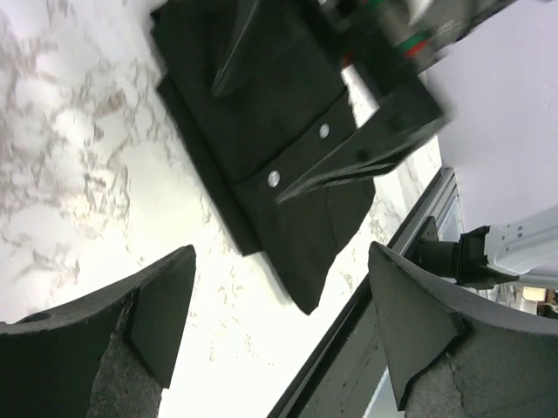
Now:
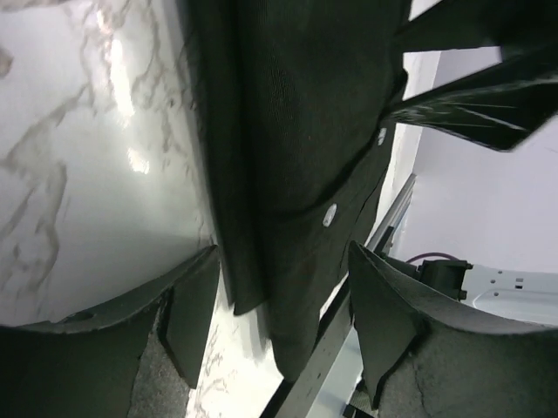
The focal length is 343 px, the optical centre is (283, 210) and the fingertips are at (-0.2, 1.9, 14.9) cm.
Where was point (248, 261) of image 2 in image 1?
[239, 219]
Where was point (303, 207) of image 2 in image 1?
[248, 175]
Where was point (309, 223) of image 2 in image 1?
[256, 183]
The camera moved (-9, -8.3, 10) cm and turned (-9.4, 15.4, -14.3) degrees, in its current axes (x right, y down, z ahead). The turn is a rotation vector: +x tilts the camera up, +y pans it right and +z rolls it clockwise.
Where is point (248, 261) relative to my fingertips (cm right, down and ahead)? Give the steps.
Match in image 1: (239, 219)
Lens distortion: small
With the camera's turn undone = (239, 219) rotated by (9.4, -15.4, 14.3) degrees = (145, 137)
Shift in y = 137 - 261 = -124 px
Pixels from centre = 137 - 210 = -73 px
Depth = (focal length * move down - pixels from centre * move ahead) / shift = (343 * (-8.3) - (-73) * 10) / (-124) = (-2846.9 - (-730)) / (-124) = -2116.9 / (-124) = 17.1 cm
Right of the camera = (x - centre x) * depth / focal length = (248 - 283) * 17.1 / 343 = -1.7 cm
Down from the camera = (y - centre y) * depth / focal length = (261 - 210) * 17.1 / 343 = 2.5 cm
Offset = (right, down, depth) - fingertips = (-1.7, 2.5, 17.1) - (-0.2, 1.9, 14.9) = (-1.5, 0.6, 2.2) cm
If I closed now, would that point be between the fingertips? no
